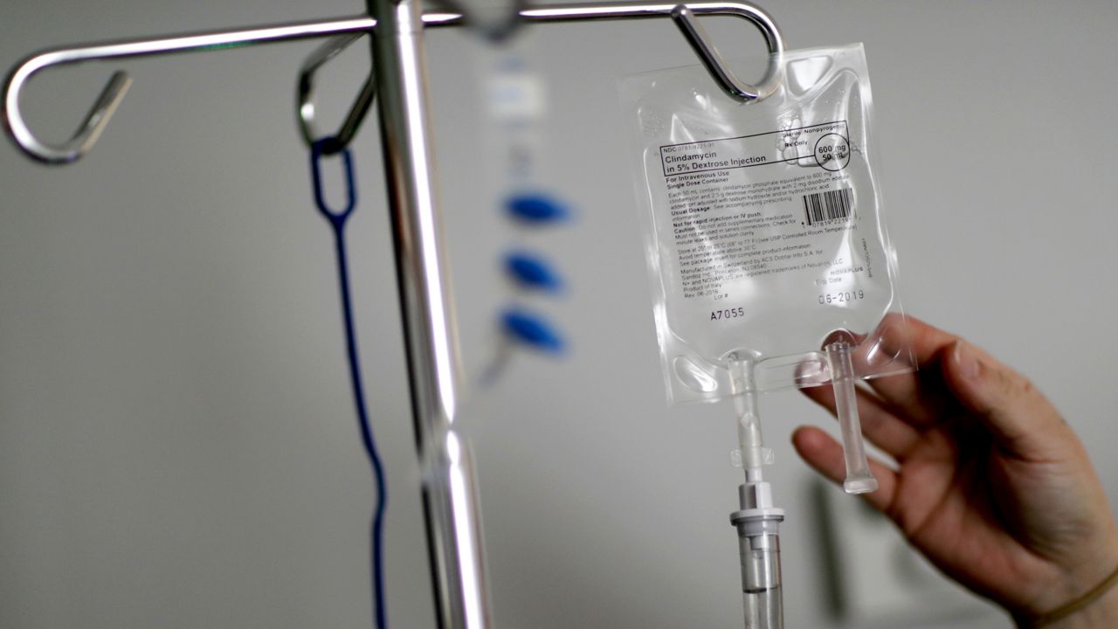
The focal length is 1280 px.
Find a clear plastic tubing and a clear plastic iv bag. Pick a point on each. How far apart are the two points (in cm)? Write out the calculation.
Clear plastic tubing: pixel (849, 418), depth ≈ 48.6 cm
Clear plastic iv bag: pixel (765, 226), depth ≈ 49.1 cm
Offset in the image plane ≈ 8.0 cm
Depth offset = 49.1 − 48.6 = 0.5 cm
Distance = √(offset in the image plane² + depth offset²) = √(8.0² + 0.5²) = 8.0 cm
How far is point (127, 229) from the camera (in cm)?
66.0
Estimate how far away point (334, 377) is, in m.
0.68
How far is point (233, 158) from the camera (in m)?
0.68
